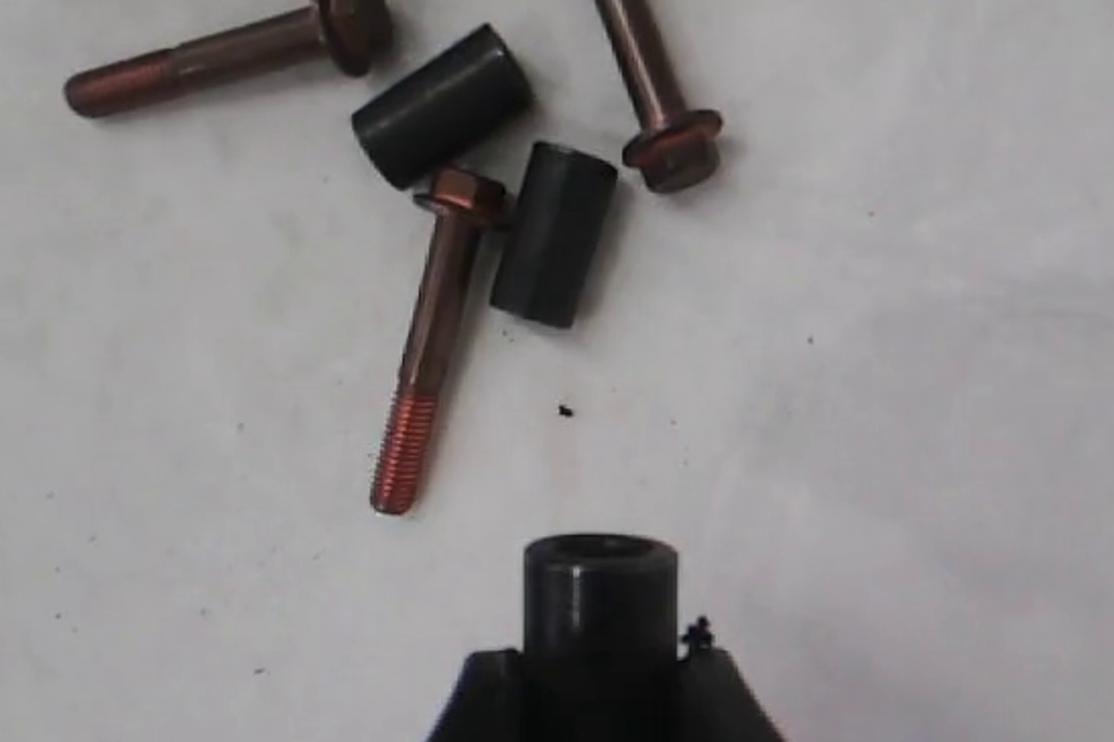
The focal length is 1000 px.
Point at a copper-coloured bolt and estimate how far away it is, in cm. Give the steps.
Position in the image: (468, 202)
Edge pixels: (370, 498), (471, 174)
Apparent span = √((471 − 370)² + (498 − 174)²) = 339 px
Real span ≈ 7.3 cm
Depth = focal length × real span / apparent span = 1000 × 7.3 / 339 = 21.5 cm
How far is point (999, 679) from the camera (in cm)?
20.4
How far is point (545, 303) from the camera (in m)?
0.200
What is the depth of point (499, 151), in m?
0.213
